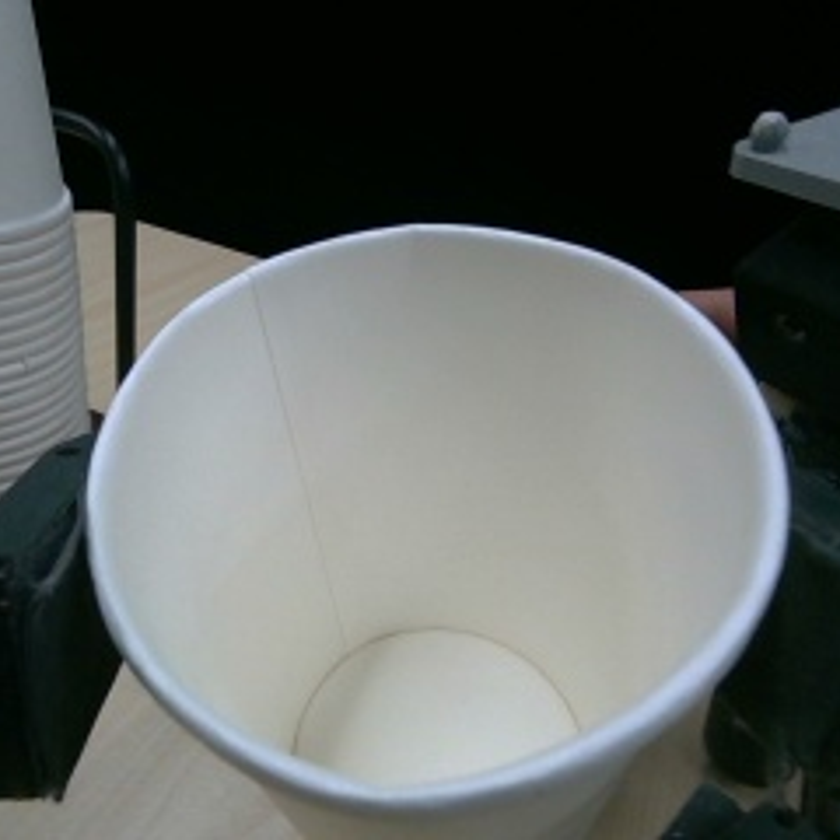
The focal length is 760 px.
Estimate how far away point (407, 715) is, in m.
0.130
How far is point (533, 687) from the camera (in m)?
0.123
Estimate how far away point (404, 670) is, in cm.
13.8
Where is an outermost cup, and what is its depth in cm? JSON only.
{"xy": [439, 481], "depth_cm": 11.3}
